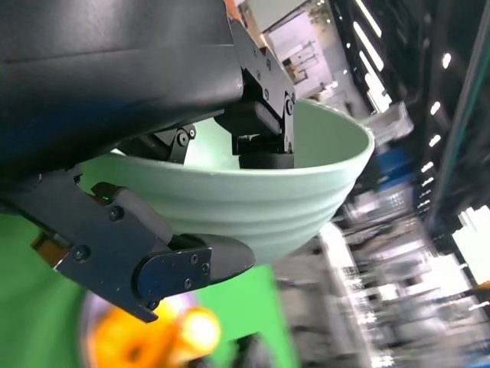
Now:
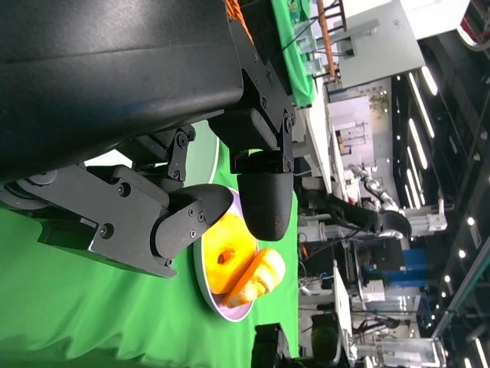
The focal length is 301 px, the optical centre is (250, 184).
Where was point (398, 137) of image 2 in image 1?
[348, 45]
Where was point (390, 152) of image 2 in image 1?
[344, 62]
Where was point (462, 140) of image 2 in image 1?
[408, 28]
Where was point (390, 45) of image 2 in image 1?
out of view
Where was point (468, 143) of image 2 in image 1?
[414, 30]
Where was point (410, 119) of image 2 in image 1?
[354, 22]
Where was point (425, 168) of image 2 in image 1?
[381, 68]
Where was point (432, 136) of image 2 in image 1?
[379, 35]
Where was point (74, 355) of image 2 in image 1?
out of view
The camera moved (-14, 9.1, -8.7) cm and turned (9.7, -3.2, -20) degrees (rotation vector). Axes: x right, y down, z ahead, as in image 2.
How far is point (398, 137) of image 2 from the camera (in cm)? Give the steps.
Match in image 1: (348, 45)
Lens distortion: small
Corrected for the turn = (348, 45) rotated by (-9.7, 3.2, 20) degrees = (393, 142)
Parallax in x = 393 - 398 = -5 px, too small to triangulate
Depth ~ 585.2 cm
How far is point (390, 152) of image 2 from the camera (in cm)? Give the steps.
Match in image 1: (344, 62)
Lens distortion: small
Corrected for the turn = (344, 62) rotated by (-9.7, 3.2, 20) degrees = (385, 156)
Parallax in x = 385 - 390 = -5 px, too small to triangulate
Depth ~ 594.7 cm
